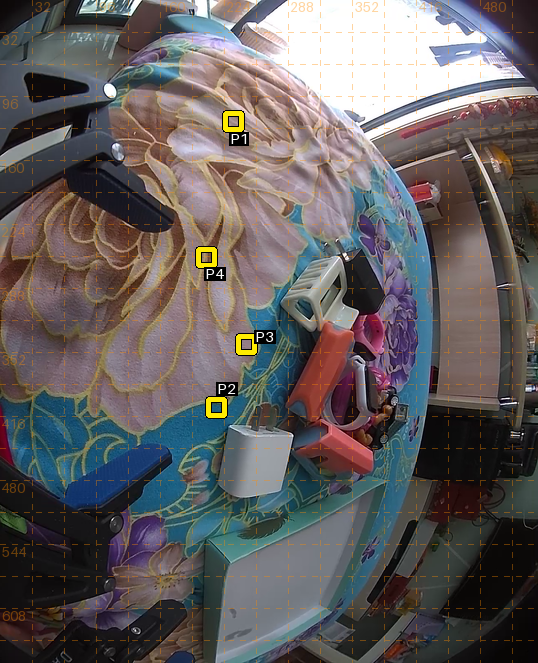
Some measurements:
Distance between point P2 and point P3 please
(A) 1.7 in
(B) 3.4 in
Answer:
A
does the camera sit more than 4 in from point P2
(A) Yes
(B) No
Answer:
A
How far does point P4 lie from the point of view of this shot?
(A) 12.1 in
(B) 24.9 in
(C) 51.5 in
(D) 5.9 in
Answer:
D
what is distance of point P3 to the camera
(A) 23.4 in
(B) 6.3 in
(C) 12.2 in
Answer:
B
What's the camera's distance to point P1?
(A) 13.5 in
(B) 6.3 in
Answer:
B
